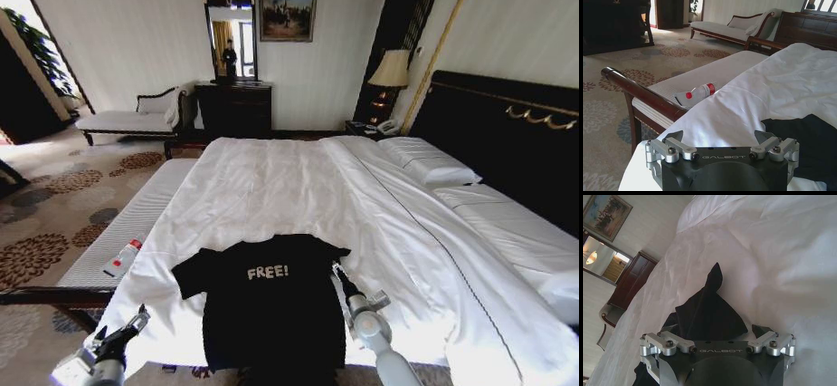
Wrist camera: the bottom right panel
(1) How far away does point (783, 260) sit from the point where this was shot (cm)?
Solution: 19.8 centimeters
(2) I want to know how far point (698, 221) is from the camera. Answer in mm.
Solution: 826 millimeters
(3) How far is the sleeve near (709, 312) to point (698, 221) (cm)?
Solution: 70.4 centimeters
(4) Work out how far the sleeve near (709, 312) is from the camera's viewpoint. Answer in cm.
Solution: 25.3 centimeters
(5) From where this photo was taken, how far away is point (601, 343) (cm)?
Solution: 338.6 centimeters
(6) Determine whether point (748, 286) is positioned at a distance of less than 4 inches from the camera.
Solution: No
